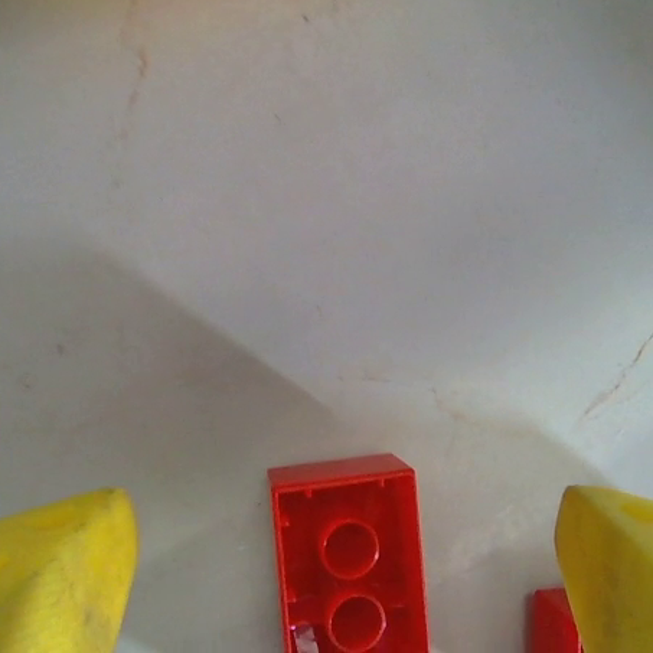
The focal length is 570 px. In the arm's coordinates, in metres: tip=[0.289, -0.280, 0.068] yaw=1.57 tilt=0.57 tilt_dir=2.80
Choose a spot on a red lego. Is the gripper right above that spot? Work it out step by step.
Red lego: at (346, 515)
Spot straight below the gripper: (315, 477)
Gap right in the image ≈ 0.007 m
Gap up in the image ≈ -0.009 m
Image right, in the arm's axes = (cos(yaw), sin(yaw)) = (cos(1.57), sin(1.57)) = (0.001, 1.000)
Image up, in the arm's axes = (-sin(yaw), cos(yaw)) = (-1.000, 0.001)
Move = gap right · image right + gap up · image up = 0.007 · (0.001, 1.000) + (-0.009) · (-1.000, 0.001) = (0.009, 0.007) m
Goal = tip + move = (0.289, -0.280) + (0.009, 0.007) = (0.298, -0.273) m
Length of the move = √(0.009² + 0.007²) = 0.011 m
Lined up (within 0.02 m)? 0.011 < 0.02, so yes
